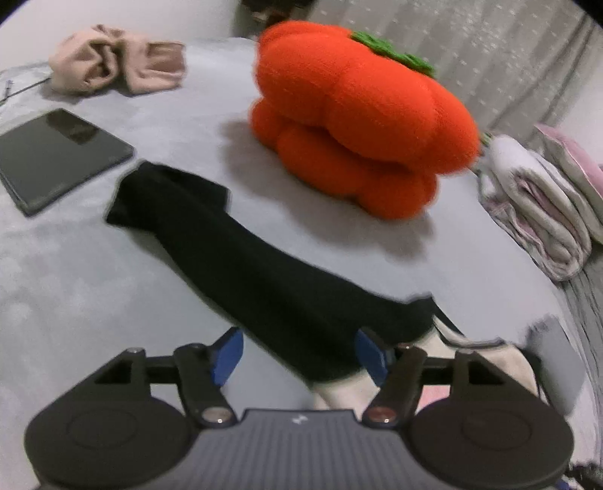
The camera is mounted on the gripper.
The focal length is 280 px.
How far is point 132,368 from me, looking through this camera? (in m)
0.076 meters

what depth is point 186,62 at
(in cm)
63.6 centimeters

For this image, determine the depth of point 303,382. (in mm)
214 millimeters

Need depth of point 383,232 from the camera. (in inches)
15.8 inches

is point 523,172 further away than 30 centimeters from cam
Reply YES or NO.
YES

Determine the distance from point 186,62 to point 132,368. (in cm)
89.6 centimeters

